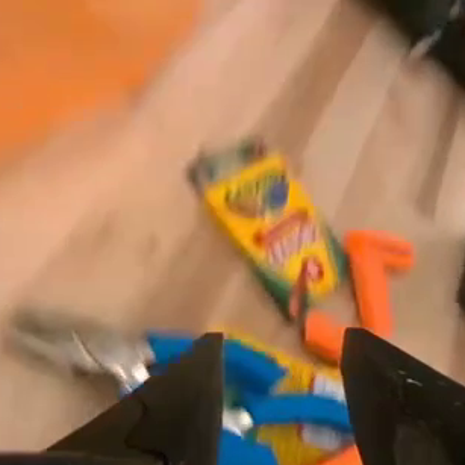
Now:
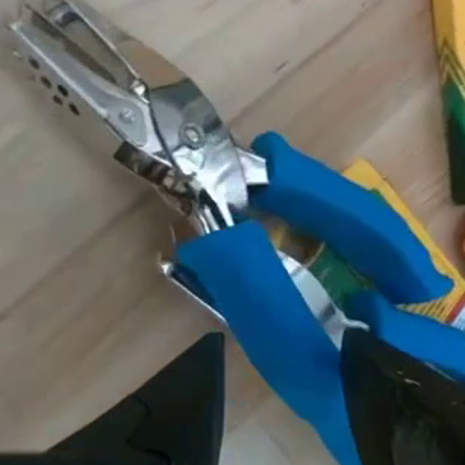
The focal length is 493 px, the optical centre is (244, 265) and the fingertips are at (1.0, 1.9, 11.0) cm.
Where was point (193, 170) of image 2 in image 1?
[112, 365]
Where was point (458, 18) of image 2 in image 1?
[238, 232]
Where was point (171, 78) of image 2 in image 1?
[90, 327]
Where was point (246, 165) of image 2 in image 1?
[139, 352]
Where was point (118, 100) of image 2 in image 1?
[68, 348]
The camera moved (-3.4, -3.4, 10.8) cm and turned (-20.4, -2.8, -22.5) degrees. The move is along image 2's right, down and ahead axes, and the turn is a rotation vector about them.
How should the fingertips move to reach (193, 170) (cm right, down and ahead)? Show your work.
In image 1: (112, 365)
Lens distortion: small
Corrected for the turn = (112, 365) rotated by (20.4, 2.8, 22.5) degrees = (142, 138)
Disparity in x = 142 - 193 = -51 px
Pixels from centre = 142 - 244 = -102 px
Depth = (focal length * move right - pixels from centre * move ahead) / disparity = (493 * (-3.4) - (-102) * 10.8) / (-51) = (-1676.2 - (-1101.6)) / (-51) = -574.6 / (-51) = 11.3 cm
Right of the camera = (x - centre x) * depth / focal length = (193 - 244) * 11.3 / 493 = -1.2 cm
Down from the camera = (y - centre y) * depth / focal length = (170 - 265) * 11.3 / 493 = -2.2 cm
Offset = (right, down, depth) - fingertips = (-1.2, -2.2, 11.3) - (1.0, 1.9, 11.0) = (-2.2, -4.1, 0.3) cm
Between the fingers? no
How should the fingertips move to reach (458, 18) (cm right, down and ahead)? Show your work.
In image 1: (238, 232)
Lens distortion: small
Corrected for the turn = (238, 232) rotated by (20.4, 2.8, 22.5) degrees = (313, 53)
Disparity in x = 313 - 458 = -145 px
Pixels from centre = 313 - 244 = 69 px
Depth = (focal length * move right - pixels from centre * move ahead) / disparity = (493 * (-3.4) - 69 * 10.8) / (-145) = (-1676.2 - 745.2) / (-145) = -2421.4 / (-145) = 16.7 cm
Right of the camera = (x - centre x) * depth / focal length = (458 - 244) * 16.7 / 493 = 7.2 cm
Down from the camera = (y - centre y) * depth / focal length = (18 - 265) * 16.7 / 493 = -8.4 cm
Offset = (right, down, depth) - fingertips = (7.2, -8.4, 16.7) - (1.0, 1.9, 11.0) = (6.2, -10.3, 5.7) cm
Between the fingers? no
